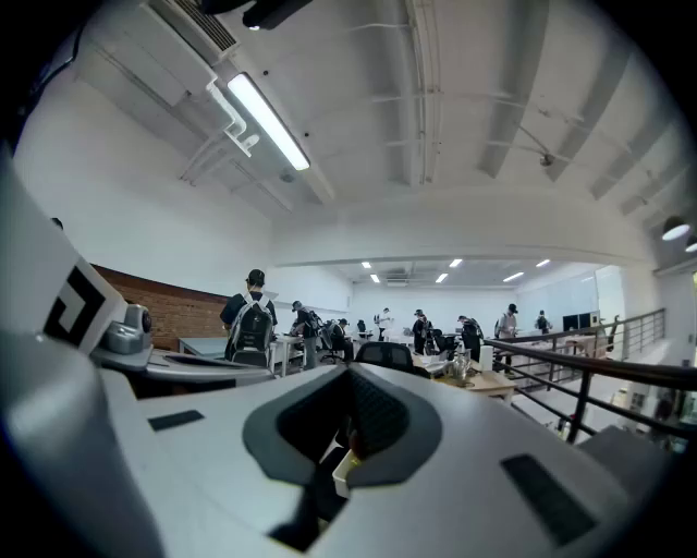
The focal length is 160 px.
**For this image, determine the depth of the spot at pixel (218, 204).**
approximately 211 cm

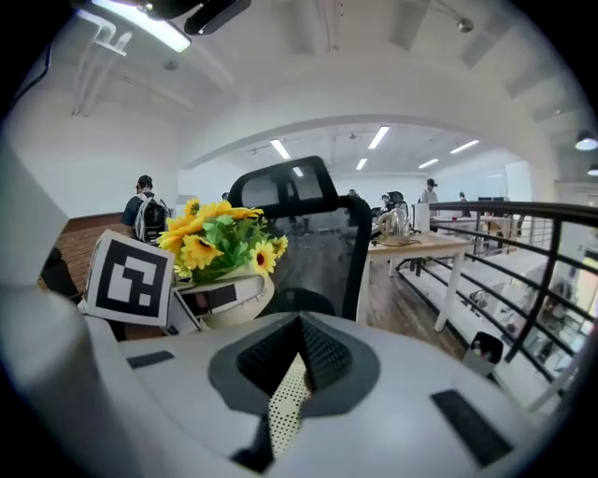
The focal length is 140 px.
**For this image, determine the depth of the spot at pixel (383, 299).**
approximately 142 cm

